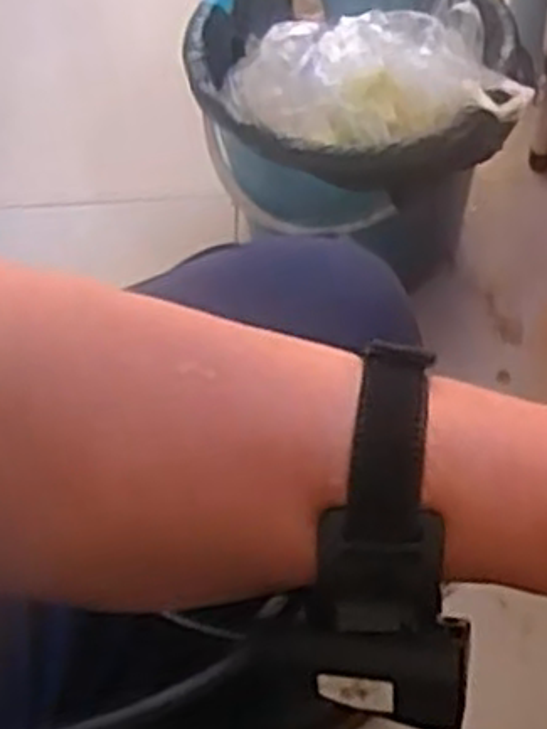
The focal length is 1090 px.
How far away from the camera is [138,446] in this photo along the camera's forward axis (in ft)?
1.01

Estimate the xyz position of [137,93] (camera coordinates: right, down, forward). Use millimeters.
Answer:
(-178, -355, 1410)

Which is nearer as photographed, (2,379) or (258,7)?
(2,379)

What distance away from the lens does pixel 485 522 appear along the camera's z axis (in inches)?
12.49

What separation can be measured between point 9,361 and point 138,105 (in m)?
1.16

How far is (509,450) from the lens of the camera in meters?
0.32

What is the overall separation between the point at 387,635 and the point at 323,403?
3.17 inches

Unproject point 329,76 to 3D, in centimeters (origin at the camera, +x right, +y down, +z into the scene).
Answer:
(4.7, -24.4, 90.3)

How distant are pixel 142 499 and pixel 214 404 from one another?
0.03 meters

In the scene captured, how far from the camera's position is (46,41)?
144.6cm

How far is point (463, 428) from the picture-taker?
0.32 metres

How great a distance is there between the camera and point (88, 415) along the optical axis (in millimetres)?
304

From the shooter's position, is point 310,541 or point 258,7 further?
point 258,7

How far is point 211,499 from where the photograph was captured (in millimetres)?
311

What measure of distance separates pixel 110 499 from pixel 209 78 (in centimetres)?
66.2

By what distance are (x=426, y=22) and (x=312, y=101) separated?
132 millimetres

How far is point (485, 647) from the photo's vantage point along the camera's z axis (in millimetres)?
861

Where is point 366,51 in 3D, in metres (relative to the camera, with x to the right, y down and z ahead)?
(0.079, -0.268, 0.909)

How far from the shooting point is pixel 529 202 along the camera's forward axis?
113.9cm

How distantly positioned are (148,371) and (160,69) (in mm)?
1177
